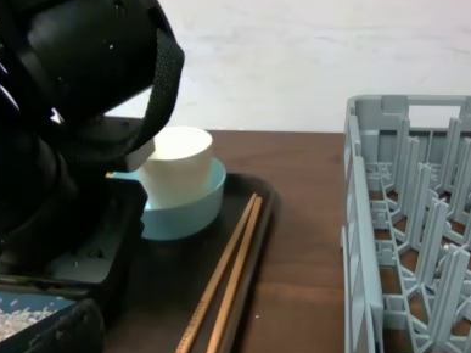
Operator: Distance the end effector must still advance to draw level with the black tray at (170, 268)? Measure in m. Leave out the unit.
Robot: 0.22
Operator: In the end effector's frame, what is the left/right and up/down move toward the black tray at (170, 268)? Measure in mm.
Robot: left by 108; down by 141
